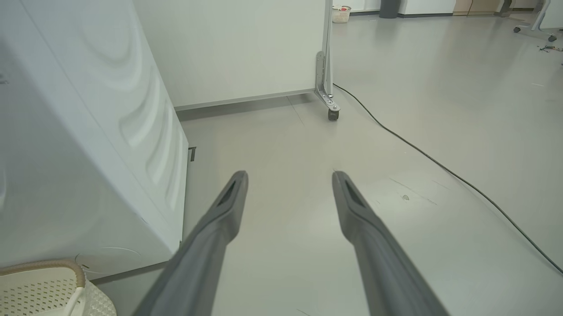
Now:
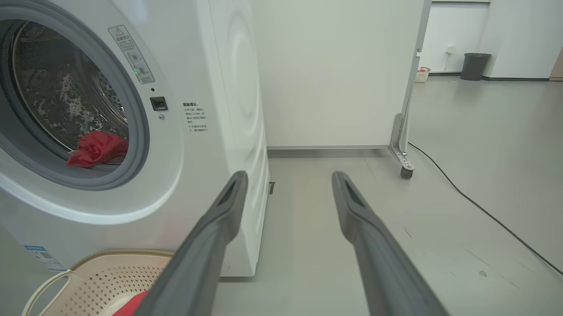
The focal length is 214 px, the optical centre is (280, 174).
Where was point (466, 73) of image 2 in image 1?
[383, 11]
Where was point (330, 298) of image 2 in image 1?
[267, 257]
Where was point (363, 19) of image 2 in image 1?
out of view
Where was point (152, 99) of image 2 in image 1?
out of view
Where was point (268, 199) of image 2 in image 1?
[189, 167]
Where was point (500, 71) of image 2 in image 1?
[412, 7]
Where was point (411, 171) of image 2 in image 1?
[337, 112]
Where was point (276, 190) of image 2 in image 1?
[198, 156]
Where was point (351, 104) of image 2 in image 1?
[266, 42]
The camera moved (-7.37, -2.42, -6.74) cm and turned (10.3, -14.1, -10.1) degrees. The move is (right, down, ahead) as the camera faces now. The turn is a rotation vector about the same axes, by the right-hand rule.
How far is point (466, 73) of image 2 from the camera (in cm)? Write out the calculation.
In image 1: (383, 11)
Lens distortion: too large to triangulate
Depth by eye ≈ 272.3 cm
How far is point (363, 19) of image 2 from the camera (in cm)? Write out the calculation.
In image 1: out of view, so can't triangulate
Depth by eye ≈ 72.8 cm
